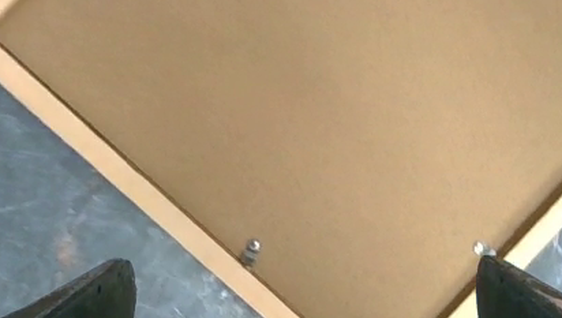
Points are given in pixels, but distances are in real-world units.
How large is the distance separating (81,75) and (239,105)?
90 mm

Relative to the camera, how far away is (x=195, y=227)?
34.1 centimetres

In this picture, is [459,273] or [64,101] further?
[459,273]

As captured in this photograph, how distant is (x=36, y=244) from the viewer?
0.351m

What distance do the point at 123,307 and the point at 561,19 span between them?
1.085 feet

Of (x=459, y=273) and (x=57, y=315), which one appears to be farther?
(x=459, y=273)

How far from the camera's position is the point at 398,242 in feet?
1.185

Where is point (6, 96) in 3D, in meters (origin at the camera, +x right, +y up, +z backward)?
(-0.156, 0.035, -0.347)

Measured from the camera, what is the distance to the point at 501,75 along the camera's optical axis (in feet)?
1.186

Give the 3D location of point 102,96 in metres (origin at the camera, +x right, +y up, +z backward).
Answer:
(-0.101, 0.035, -0.343)

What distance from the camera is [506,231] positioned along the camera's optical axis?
14.45 inches

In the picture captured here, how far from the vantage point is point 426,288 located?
14.32 inches

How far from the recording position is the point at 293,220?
13.97 inches

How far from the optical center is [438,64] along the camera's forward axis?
358mm

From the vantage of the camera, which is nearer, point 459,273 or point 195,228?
point 195,228

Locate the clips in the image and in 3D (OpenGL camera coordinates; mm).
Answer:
(250, 249), at (-18, -54, -353)

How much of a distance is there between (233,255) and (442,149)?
143 mm

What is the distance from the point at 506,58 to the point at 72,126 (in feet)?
0.851
